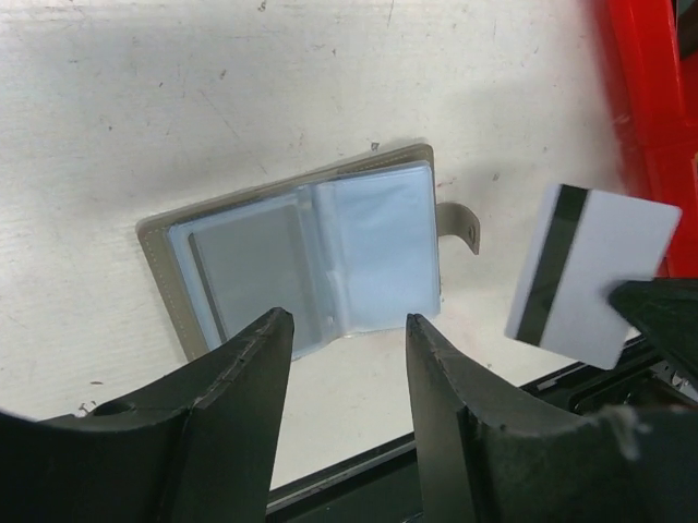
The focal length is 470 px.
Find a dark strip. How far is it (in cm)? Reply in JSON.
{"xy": [572, 195], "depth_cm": 20.6}
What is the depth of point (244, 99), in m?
0.215
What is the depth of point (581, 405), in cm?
45.7
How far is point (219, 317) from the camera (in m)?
0.239
